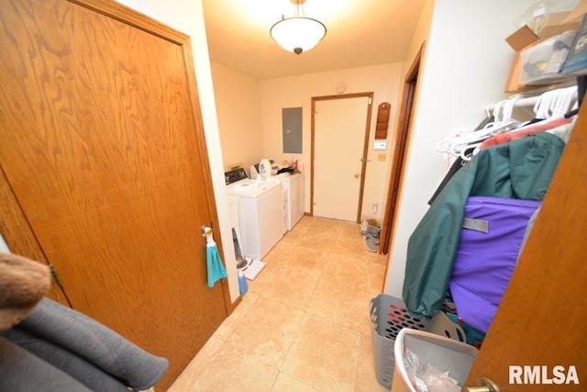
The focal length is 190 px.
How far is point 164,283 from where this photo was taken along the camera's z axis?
107cm

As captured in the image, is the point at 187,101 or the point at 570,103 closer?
the point at 570,103

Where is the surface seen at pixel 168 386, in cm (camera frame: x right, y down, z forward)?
(-76, 115, 117)

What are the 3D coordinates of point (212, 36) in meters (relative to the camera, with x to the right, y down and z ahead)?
(-0.73, -1.43, 1.73)

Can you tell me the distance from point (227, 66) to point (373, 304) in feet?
9.78

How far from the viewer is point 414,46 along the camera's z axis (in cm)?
159

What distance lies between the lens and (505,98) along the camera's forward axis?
1012 millimetres

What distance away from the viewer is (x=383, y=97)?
253 centimetres

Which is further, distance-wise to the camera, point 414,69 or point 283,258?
point 283,258

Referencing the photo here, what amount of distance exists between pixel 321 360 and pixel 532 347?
1.27 metres

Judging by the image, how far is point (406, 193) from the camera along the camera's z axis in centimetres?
131

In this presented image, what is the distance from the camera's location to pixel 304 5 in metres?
1.38

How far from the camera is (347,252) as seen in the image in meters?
2.45

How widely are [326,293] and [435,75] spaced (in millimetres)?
1835

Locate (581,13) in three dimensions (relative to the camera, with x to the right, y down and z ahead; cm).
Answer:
(92, -58, 61)

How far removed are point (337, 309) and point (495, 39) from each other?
2.00 m

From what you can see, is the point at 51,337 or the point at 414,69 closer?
the point at 51,337

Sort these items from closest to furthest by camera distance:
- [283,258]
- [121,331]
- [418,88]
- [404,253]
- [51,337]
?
[51,337]
[121,331]
[418,88]
[404,253]
[283,258]

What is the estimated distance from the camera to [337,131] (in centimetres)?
286

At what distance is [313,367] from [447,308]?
907 millimetres

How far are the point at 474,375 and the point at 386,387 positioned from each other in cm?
97

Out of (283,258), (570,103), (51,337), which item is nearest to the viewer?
(51,337)

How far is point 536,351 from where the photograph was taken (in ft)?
1.24
